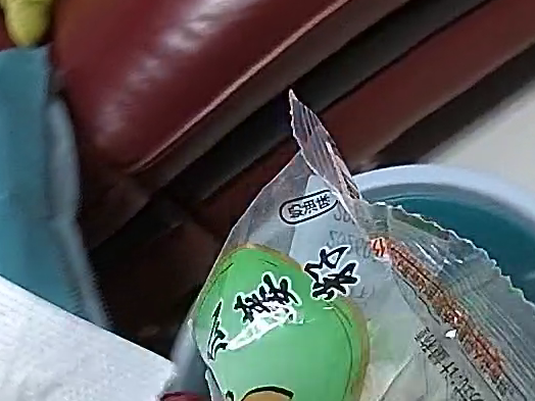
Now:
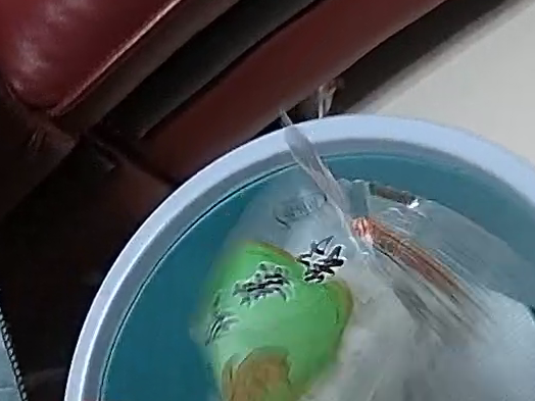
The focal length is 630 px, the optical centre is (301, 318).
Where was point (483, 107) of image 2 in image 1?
[512, 179]
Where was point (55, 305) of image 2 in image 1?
hidden
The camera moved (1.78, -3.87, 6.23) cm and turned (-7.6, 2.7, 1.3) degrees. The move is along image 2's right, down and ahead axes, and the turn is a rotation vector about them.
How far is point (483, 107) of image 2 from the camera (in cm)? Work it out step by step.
Match in image 1: (512, 179)
Lens distortion: too large to triangulate
Depth ≈ 69.1 cm
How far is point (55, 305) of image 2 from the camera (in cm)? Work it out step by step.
Match in image 1: hidden, so can't triangulate
Depth ≈ 75.1 cm
